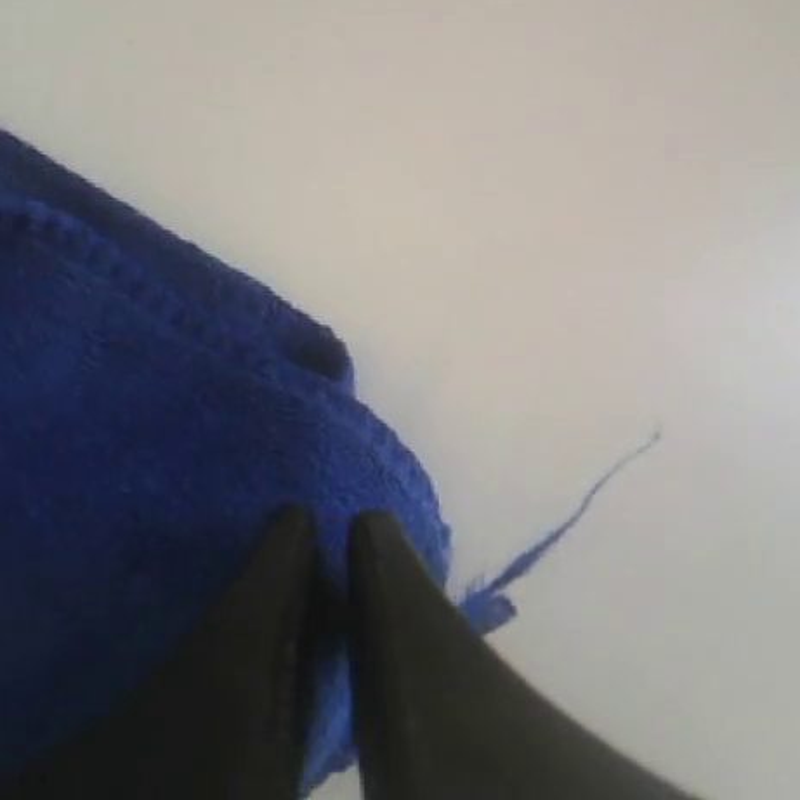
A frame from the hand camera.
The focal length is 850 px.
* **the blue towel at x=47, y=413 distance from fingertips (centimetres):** 5.5
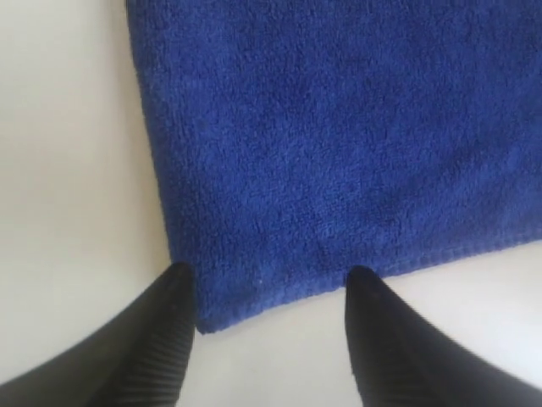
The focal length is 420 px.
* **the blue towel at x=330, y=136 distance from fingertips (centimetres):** 6.5
